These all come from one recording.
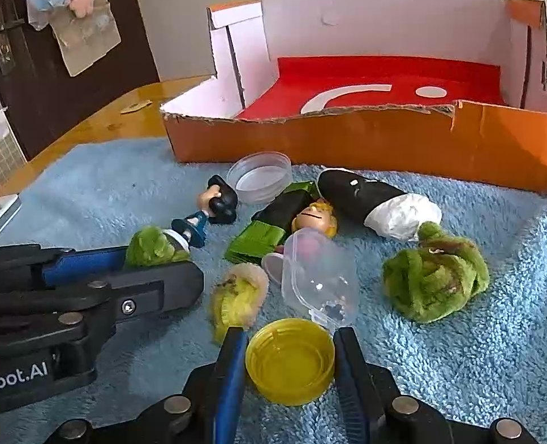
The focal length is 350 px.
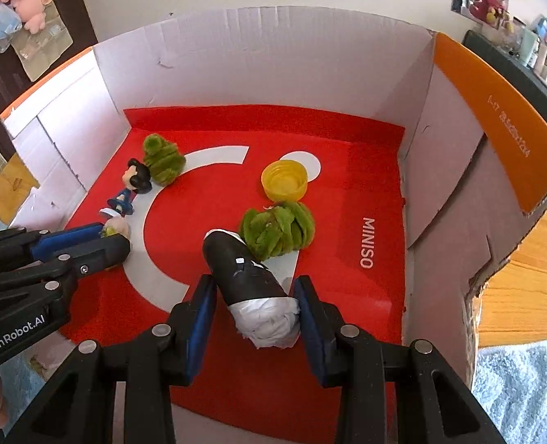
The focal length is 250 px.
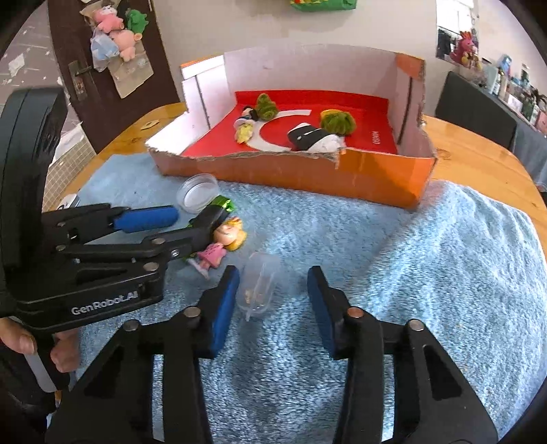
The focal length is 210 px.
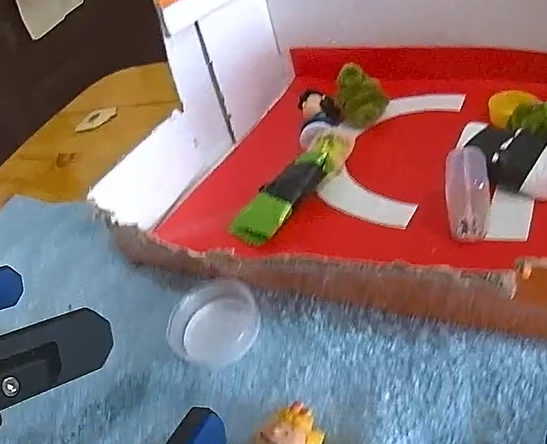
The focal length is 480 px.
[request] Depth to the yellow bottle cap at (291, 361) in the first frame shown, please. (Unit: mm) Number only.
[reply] 109
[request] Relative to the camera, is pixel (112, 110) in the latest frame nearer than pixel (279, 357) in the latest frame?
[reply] no
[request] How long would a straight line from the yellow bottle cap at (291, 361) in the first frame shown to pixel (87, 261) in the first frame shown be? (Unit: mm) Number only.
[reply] 99
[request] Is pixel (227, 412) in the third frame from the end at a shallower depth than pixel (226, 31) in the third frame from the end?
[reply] yes
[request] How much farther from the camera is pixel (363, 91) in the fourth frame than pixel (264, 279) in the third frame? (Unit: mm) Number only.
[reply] 154
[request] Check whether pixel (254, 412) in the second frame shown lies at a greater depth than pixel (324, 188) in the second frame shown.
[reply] no
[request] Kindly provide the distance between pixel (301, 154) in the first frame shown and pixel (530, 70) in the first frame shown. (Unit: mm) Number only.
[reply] 205
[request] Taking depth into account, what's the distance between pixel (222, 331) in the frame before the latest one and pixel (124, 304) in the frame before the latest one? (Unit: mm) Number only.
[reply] 45
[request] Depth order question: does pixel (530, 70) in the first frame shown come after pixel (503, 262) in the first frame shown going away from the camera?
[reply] yes
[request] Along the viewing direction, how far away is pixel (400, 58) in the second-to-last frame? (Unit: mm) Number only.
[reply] 175
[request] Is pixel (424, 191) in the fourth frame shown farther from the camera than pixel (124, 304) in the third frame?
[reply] yes
